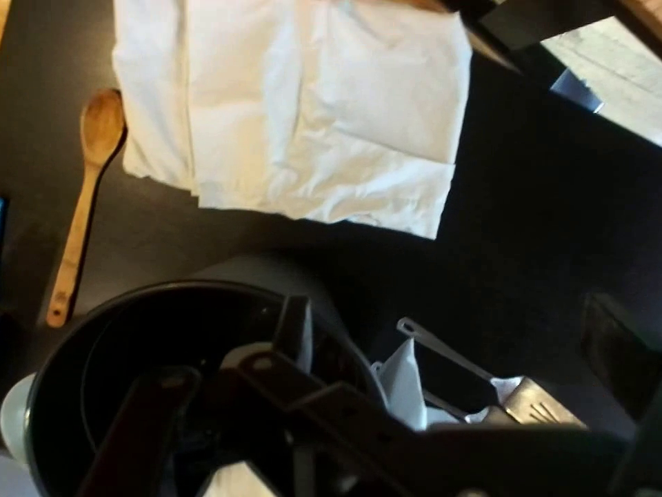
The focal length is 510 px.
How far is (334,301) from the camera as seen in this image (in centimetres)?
64.8

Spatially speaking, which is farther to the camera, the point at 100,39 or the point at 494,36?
the point at 494,36

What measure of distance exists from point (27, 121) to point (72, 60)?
90 millimetres

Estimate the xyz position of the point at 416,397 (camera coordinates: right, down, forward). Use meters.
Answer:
(0.083, 0.144, 0.485)

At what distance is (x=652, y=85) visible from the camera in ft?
4.173

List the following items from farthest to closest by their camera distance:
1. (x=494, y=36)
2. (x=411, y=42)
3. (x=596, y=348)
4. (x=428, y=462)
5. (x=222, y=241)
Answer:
(x=494, y=36) → (x=222, y=241) → (x=411, y=42) → (x=596, y=348) → (x=428, y=462)

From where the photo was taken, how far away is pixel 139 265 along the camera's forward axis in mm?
644

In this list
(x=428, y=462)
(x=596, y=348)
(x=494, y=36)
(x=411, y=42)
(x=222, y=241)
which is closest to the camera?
(x=428, y=462)

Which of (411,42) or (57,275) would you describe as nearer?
(411,42)

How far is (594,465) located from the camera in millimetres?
85

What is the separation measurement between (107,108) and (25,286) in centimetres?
25.8

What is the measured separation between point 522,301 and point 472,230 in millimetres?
115

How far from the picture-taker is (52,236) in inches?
25.10

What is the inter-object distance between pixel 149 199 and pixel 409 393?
0.379 meters

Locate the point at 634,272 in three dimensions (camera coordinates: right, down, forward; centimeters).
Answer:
(37.5, 3.0, 61.0)

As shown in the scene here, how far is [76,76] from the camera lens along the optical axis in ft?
1.918

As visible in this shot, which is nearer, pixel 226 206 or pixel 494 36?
pixel 226 206

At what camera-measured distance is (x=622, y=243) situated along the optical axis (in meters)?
0.602

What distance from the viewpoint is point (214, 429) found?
113 mm

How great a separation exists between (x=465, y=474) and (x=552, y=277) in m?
0.601

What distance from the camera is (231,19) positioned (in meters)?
0.535

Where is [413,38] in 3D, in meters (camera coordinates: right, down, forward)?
(0.088, -0.224, 0.539)

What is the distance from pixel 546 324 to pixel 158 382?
617 millimetres
